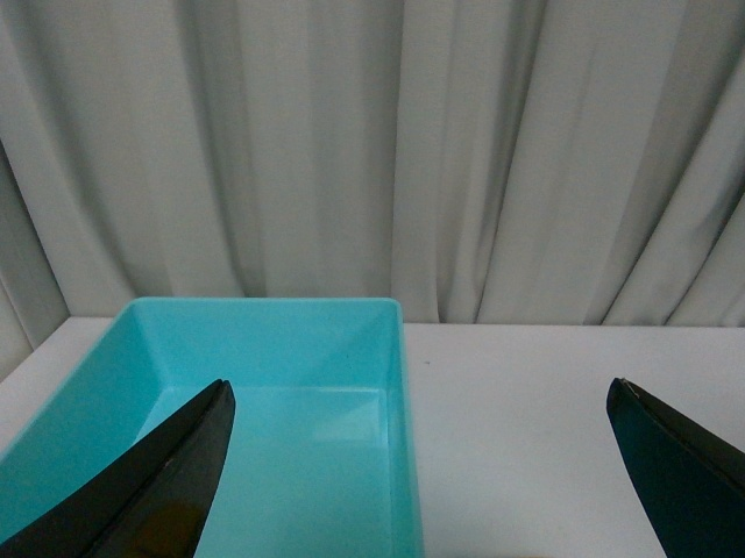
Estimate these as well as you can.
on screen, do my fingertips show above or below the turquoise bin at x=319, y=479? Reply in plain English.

The fingertips appear above the turquoise bin at x=319, y=479 in the frame.

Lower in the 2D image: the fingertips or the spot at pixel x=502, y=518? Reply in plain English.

The spot at pixel x=502, y=518 is lower in the 2D image.

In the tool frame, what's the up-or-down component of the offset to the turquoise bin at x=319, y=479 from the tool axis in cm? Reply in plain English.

It's 25.0 cm down.

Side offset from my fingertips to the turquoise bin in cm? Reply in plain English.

Approximately 5.1 cm to the left.

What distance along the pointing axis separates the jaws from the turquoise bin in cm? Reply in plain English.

About 16.6 cm along the axis.

